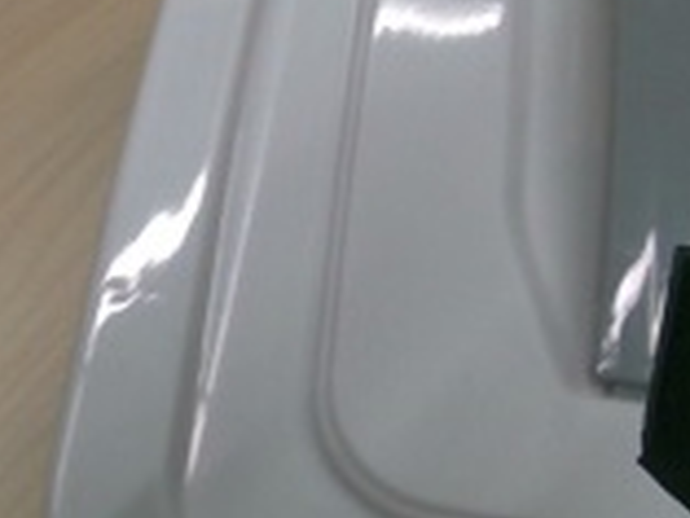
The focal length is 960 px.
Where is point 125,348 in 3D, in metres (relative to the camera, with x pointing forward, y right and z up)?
(0.141, -0.033, -0.014)

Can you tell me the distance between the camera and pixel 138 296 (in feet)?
0.475

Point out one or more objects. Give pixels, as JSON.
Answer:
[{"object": "lid", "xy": [388, 160]}]

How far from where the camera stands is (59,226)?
29.7 centimetres

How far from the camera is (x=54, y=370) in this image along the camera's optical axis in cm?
27.4

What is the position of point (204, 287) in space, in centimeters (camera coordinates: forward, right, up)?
(14.8, -2.2, -0.4)

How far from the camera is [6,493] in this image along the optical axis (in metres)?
0.256

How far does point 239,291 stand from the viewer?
0.500 feet

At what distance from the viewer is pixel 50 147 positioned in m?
0.310

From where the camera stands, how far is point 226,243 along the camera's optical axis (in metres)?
0.153

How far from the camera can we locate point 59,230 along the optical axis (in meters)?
0.295

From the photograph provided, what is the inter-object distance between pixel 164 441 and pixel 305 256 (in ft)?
0.127
